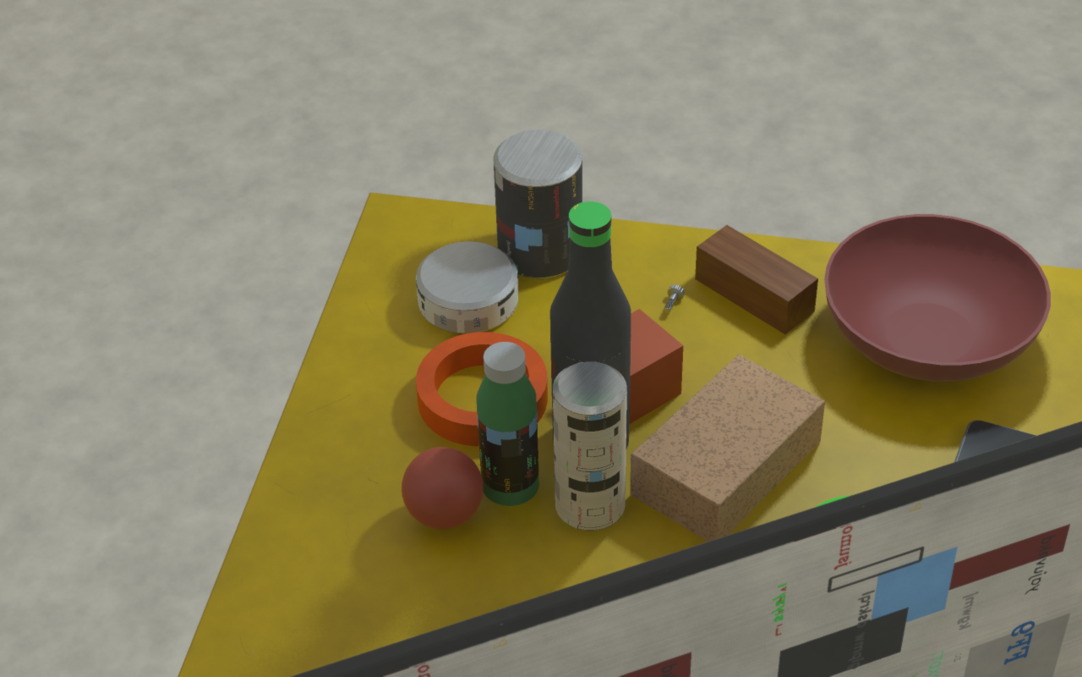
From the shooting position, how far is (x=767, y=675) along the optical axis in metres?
0.892

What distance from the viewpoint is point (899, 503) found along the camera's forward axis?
2.760ft

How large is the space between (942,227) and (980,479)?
791 mm

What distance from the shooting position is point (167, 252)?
9.855 feet

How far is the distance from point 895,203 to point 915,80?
1.093 ft

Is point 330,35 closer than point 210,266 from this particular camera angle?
No

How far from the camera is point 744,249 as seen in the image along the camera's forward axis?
1.613 metres

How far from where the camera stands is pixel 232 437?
106.92 inches

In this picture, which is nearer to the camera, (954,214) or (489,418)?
(489,418)

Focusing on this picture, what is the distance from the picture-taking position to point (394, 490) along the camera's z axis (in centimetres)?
147.7

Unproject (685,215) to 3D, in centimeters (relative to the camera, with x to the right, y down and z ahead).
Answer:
(23.0, -19.5, 304.3)

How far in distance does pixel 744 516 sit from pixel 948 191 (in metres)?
1.739

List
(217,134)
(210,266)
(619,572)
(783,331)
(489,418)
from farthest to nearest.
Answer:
(217,134)
(210,266)
(783,331)
(489,418)
(619,572)

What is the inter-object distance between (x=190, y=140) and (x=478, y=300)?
1.740 metres

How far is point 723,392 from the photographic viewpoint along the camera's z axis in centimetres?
148.0

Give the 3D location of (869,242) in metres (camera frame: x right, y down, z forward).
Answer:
(0.276, -0.081, 1.610)

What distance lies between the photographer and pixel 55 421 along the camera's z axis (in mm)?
2746
